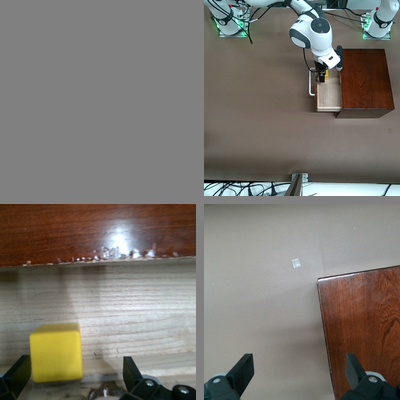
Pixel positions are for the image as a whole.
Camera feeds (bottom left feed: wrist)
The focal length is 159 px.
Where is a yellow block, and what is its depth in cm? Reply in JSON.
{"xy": [56, 352], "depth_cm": 15.1}
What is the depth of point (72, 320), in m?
0.199
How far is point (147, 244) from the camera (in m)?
0.117
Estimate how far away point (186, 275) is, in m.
0.207
